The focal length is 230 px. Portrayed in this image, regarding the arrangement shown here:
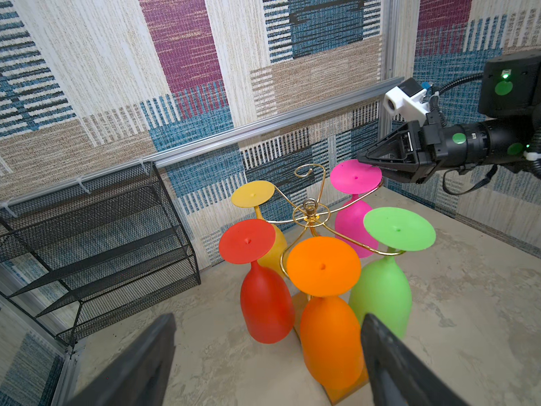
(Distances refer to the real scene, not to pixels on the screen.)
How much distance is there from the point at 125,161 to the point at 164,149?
0.09 meters

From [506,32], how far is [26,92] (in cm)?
101.8

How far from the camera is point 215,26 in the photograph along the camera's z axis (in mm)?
517

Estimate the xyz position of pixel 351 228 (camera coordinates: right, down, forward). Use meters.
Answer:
(0.138, 0.040, 0.396)

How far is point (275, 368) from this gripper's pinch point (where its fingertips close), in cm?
47.9

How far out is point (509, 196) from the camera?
62.3cm

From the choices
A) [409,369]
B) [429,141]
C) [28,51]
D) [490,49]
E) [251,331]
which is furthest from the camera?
[490,49]

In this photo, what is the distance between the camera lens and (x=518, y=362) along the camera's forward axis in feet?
1.40

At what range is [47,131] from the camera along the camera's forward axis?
46.5cm

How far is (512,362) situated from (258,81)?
0.77 m

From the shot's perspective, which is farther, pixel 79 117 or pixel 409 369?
pixel 79 117

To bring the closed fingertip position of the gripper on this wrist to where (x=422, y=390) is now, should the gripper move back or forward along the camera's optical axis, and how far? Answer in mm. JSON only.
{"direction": "back", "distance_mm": 31}

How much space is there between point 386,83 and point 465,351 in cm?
66.0

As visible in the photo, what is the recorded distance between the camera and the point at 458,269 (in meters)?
0.59

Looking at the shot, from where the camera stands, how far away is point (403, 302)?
30.8cm

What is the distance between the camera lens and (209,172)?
2.189ft

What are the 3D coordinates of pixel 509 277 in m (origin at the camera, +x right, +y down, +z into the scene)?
(0.560, 0.162, 0.550)

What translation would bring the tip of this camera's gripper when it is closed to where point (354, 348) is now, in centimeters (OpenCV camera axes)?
(10.3, 11.5, 18.5)

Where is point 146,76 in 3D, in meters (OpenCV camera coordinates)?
(-0.281, -0.266, 0.500)

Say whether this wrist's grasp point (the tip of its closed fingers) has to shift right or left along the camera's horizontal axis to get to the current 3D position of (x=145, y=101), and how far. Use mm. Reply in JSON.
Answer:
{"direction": "left", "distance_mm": 290}

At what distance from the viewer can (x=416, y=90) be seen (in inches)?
13.49

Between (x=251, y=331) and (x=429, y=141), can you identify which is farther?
(x=251, y=331)

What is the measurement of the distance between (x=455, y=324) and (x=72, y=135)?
0.91 metres

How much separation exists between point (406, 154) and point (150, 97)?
54.1 centimetres

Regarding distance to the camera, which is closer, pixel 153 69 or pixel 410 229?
pixel 410 229

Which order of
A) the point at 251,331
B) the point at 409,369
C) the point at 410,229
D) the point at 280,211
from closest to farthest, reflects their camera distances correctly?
the point at 409,369 → the point at 410,229 → the point at 251,331 → the point at 280,211

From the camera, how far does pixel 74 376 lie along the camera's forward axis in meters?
0.55
